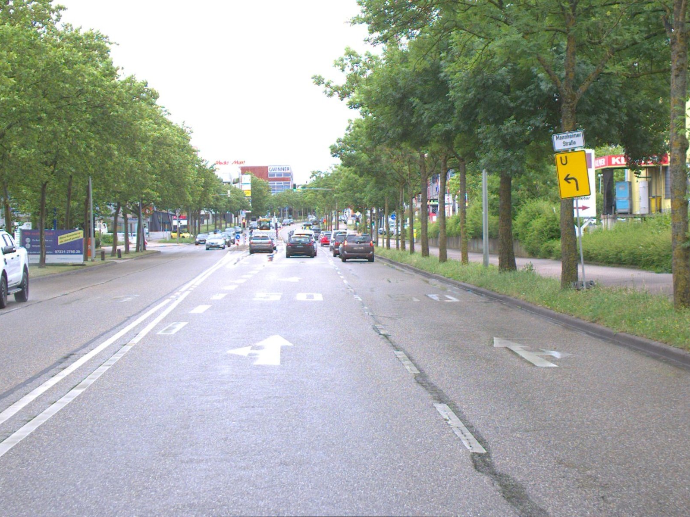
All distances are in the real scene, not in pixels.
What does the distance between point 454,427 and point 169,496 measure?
12.5 feet

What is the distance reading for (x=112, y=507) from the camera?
827 centimetres

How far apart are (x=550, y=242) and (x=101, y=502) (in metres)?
63.1

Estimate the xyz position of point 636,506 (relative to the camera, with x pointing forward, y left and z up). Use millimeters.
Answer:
(8526, -1675, -1422)

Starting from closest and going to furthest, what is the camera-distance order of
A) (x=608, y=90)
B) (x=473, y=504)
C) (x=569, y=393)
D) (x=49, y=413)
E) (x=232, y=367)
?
(x=473, y=504)
(x=49, y=413)
(x=569, y=393)
(x=232, y=367)
(x=608, y=90)

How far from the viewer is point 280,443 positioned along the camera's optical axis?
10.8 m

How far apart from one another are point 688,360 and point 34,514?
11.4 meters

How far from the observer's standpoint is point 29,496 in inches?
341

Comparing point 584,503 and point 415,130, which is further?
point 415,130

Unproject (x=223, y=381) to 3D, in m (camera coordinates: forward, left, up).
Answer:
(15.30, 1.26, -1.27)

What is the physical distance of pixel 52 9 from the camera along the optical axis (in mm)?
54111

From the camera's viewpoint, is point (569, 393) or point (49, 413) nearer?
point (49, 413)

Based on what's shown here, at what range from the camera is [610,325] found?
2358cm

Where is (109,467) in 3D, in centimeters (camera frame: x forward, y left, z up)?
(966, 154, -136)

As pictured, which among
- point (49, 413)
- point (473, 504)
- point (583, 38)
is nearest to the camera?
point (473, 504)

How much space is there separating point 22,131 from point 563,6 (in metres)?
25.2

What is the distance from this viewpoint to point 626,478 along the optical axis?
31.2 feet

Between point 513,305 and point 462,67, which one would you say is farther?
point 462,67

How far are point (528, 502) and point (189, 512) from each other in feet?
6.32

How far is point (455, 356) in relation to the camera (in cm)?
1881

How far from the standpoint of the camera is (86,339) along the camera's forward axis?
70.7 feet

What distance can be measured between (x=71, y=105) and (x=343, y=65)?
16.6 metres

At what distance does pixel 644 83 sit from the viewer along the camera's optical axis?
109ft
